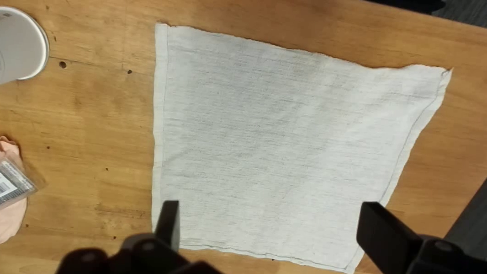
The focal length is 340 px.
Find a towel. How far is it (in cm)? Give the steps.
Location: (278, 137)
Endpoints: (153, 132), (401, 172)
Size in pixels = √((401 - 153)² + (172 - 132)²) = 251 px
Real size ≈ 41.0 cm
Depth = focal length · real size / size in pixels = 340 · 41.0 / 251 = 55.5 cm
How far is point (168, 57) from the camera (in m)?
0.460
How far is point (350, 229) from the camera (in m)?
0.618
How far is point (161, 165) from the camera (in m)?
0.549
